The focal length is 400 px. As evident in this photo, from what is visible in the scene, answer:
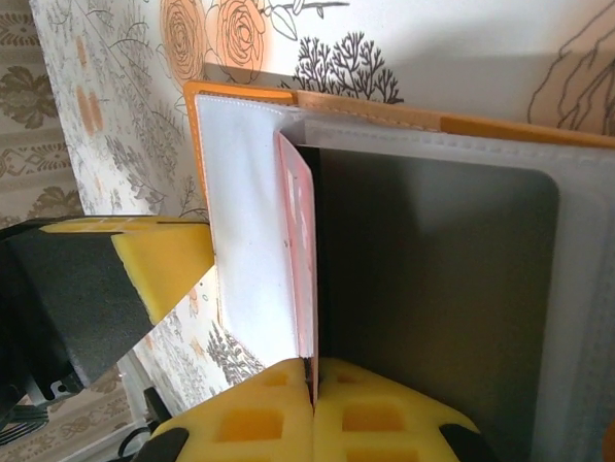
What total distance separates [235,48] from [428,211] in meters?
0.079

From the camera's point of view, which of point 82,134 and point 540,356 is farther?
point 82,134

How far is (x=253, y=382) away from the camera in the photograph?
0.078 meters

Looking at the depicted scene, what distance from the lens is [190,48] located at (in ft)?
0.467

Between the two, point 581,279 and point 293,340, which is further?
point 293,340

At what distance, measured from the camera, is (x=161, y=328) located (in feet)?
1.016

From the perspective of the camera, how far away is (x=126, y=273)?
13.7cm

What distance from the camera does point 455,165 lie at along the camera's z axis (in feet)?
0.231

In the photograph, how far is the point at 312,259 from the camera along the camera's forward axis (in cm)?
8.5

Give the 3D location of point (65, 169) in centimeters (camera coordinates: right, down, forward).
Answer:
(-30.6, -7.8, 50.4)

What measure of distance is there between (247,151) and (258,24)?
34 millimetres

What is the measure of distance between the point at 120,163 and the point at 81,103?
8.6cm

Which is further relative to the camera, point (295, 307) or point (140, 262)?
point (140, 262)

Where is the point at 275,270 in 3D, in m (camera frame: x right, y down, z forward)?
(-0.010, 0.012, 0.125)

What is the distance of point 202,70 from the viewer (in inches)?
5.50

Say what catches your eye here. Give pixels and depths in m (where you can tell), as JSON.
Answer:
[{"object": "red credit card", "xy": [301, 258]}, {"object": "dark card", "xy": [429, 288], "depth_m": 0.084}]

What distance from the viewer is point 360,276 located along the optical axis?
0.326 feet
